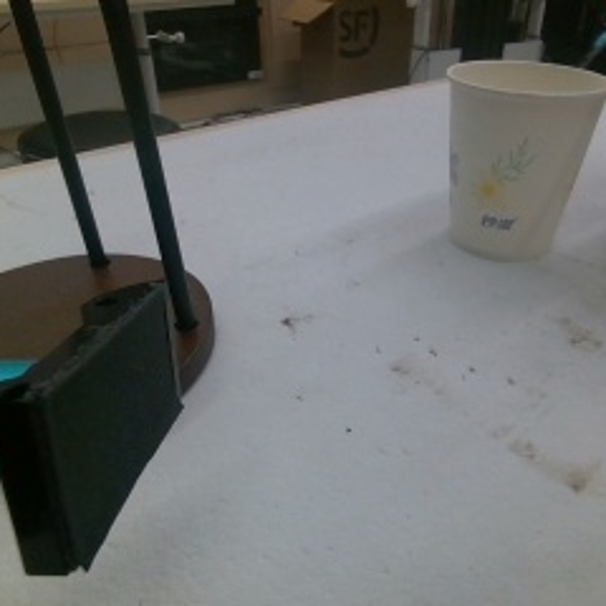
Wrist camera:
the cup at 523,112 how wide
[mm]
58
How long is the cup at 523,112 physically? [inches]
3.9
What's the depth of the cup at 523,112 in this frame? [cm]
22.6
